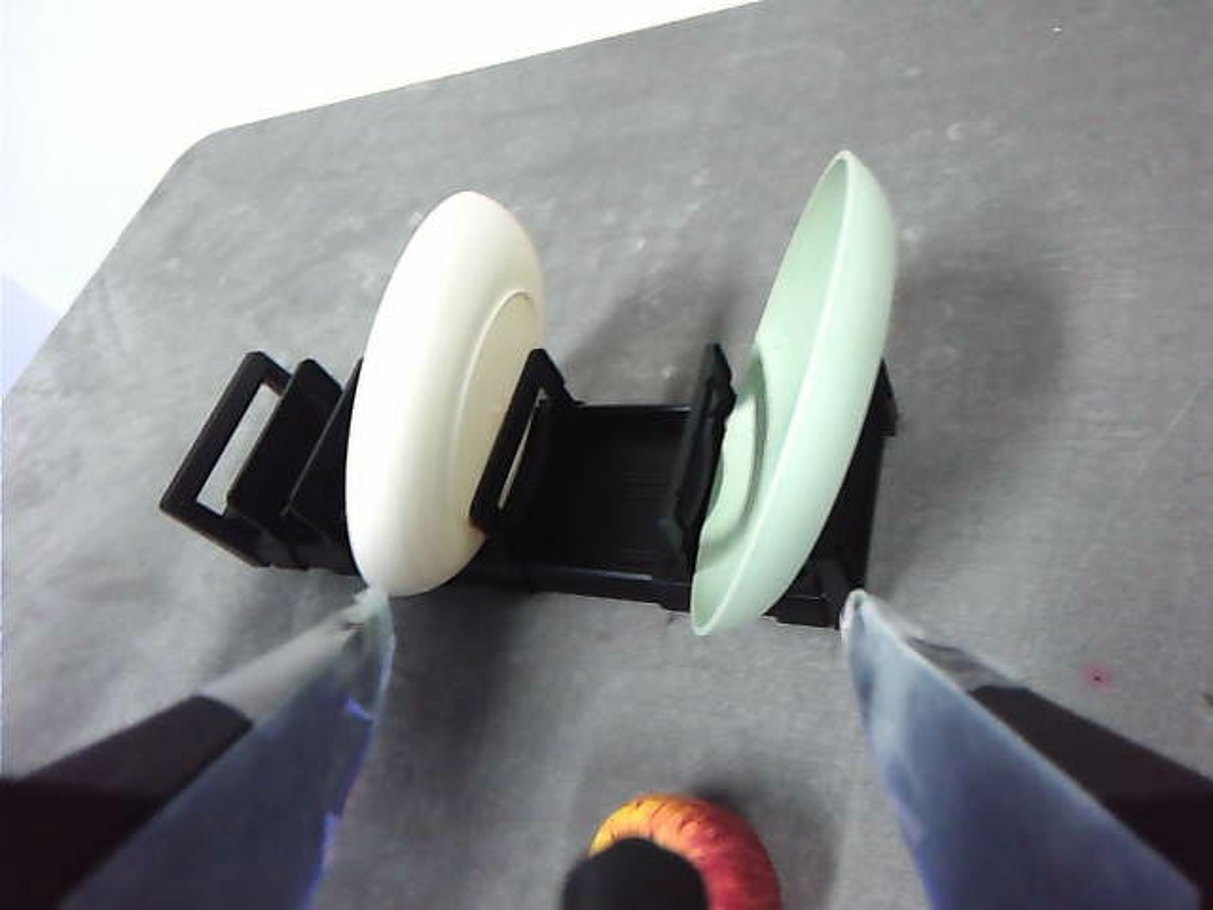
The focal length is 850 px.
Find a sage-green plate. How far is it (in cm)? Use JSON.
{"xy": [806, 387], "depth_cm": 25.3}
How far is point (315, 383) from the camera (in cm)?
54.0
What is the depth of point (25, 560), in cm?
66.5
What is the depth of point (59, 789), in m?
0.07
